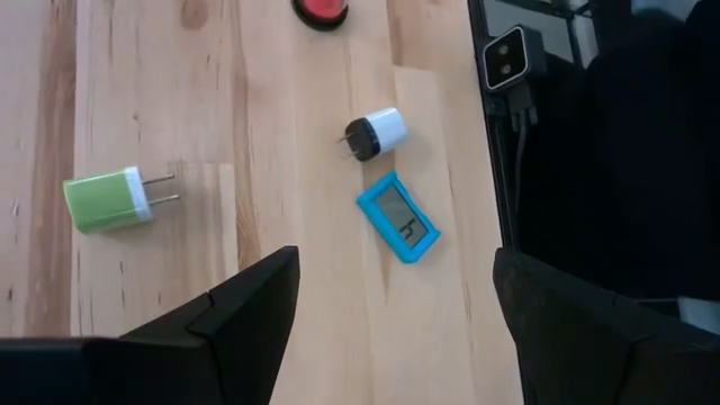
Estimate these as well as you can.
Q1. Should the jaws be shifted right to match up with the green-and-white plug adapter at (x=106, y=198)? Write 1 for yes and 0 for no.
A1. 0

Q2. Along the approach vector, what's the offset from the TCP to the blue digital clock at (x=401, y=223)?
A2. 0.158 meters

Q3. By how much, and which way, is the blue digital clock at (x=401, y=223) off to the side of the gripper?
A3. right 0.018 meters

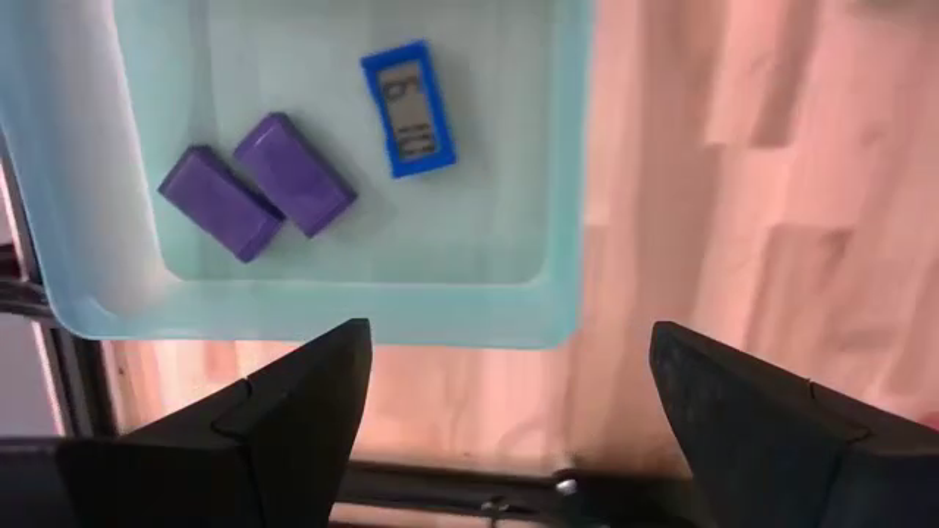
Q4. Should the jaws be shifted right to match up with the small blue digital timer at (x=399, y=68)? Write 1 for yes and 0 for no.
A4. 0

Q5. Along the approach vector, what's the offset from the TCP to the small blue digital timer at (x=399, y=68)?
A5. 0.159 meters

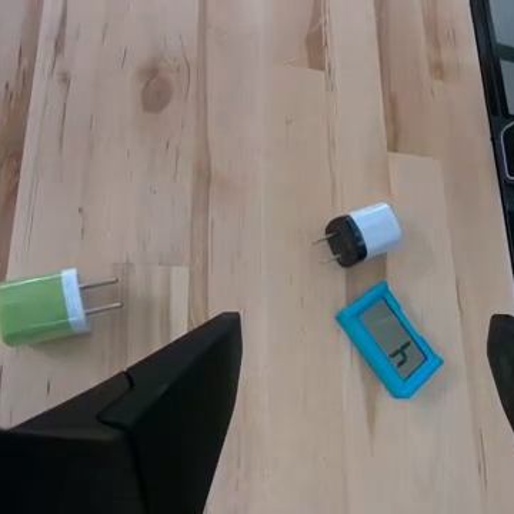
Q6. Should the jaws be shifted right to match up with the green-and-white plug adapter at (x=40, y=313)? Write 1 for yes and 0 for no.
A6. 0

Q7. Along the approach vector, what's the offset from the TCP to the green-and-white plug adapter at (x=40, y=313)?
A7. 0.086 meters

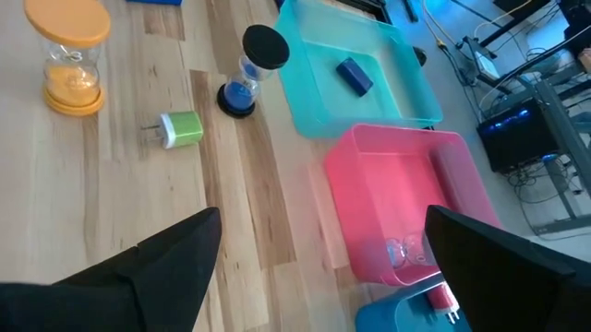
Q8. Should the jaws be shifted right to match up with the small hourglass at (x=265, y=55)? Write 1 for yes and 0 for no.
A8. 0

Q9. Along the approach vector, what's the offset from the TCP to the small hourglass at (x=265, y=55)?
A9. 0.197 meters

